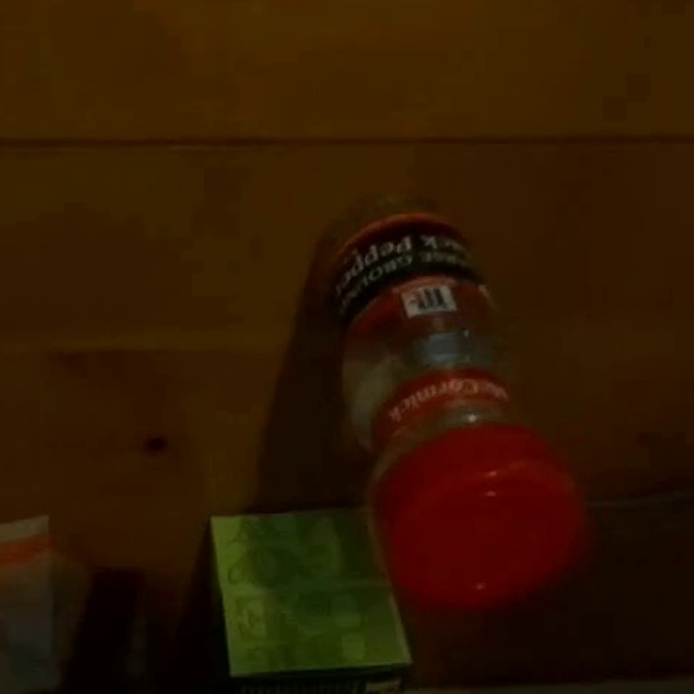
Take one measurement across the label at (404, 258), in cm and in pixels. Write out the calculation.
Physical span: about 4.5 cm
Opposite edges: (328, 285), (460, 240)
Apparent span = sqrt((460 - 328)^2 + (285 - 240)^2) = 139 px
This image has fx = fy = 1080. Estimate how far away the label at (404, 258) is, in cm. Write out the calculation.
Depth = focal length * physical span / apparent span = 1080 * 4.5 / 139 = 35.0 cm
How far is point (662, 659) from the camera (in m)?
0.563
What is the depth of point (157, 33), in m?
0.313
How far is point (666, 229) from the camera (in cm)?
37.5
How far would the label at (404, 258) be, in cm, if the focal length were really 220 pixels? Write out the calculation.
Depth = focal length * physical span / apparent span = 220 * 4.5 / 139 = 7.1 cm
